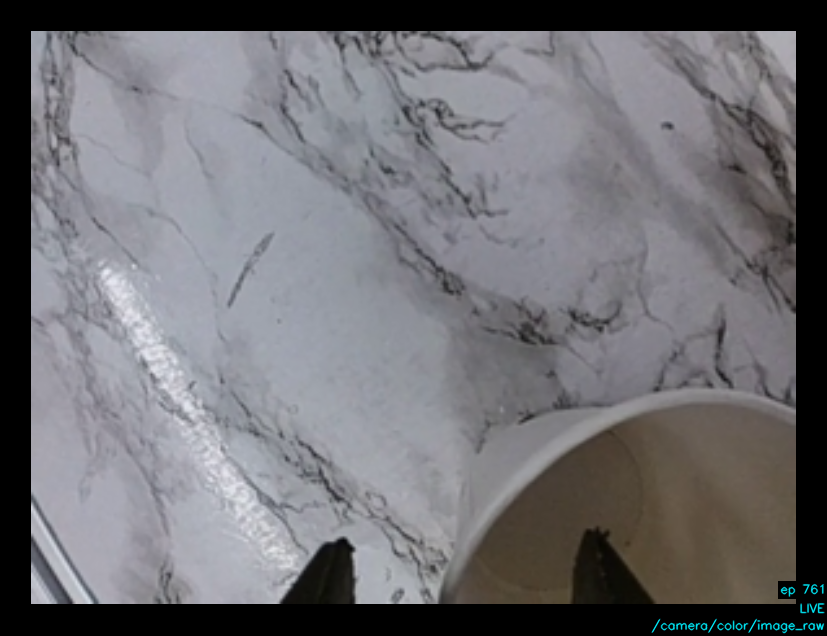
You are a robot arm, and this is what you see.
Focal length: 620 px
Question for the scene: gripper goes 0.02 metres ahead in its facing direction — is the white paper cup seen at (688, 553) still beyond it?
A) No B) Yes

B) Yes

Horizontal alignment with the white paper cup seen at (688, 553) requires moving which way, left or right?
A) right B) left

A) right

